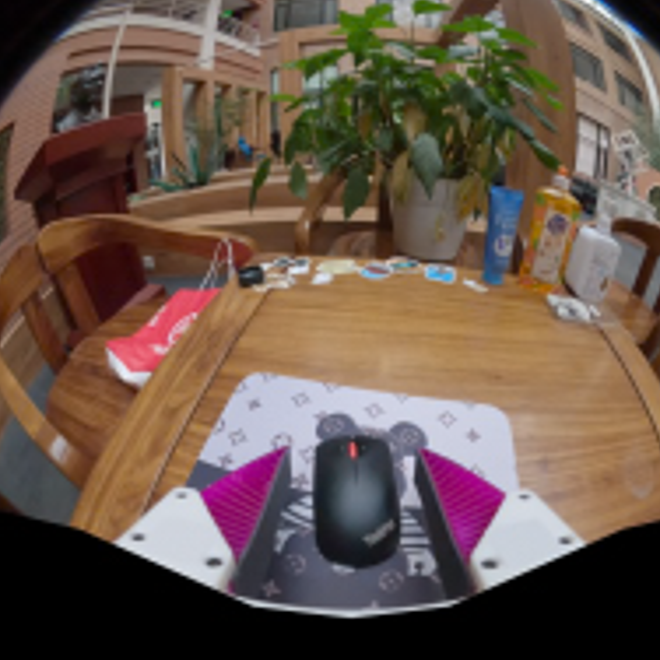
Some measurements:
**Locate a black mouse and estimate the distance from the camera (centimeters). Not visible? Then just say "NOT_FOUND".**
(356,493), 16.6 cm

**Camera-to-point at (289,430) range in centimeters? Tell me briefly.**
24.5 cm, roughly.

